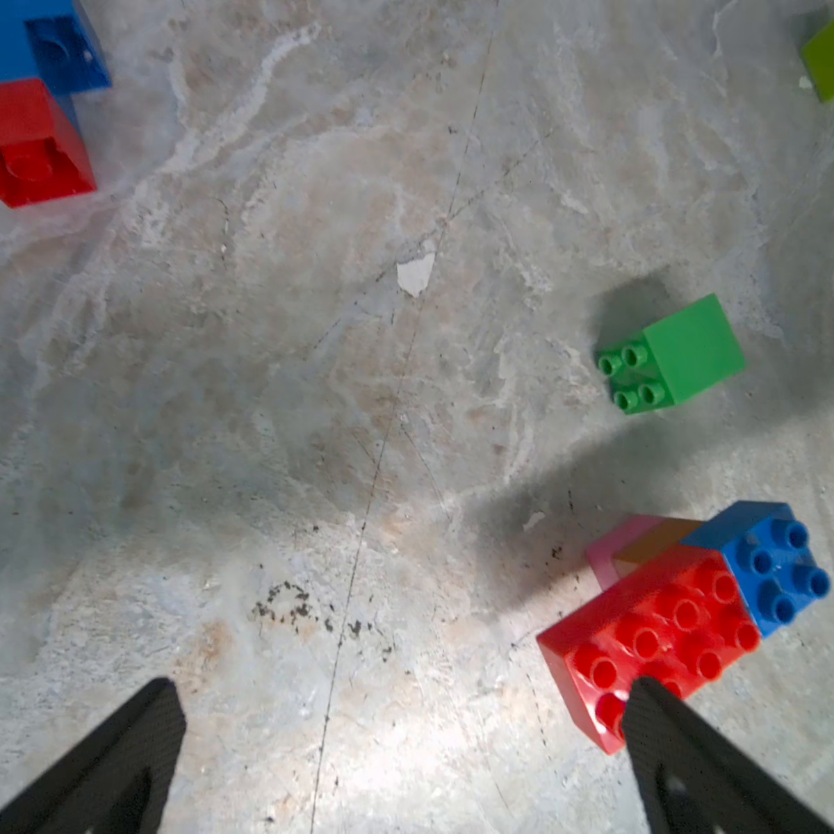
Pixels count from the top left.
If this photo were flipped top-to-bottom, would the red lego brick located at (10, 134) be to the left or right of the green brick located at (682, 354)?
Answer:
Left.
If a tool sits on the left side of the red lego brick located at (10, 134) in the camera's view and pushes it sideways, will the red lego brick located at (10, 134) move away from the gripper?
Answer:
No.
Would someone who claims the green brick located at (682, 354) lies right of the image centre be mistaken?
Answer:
No.
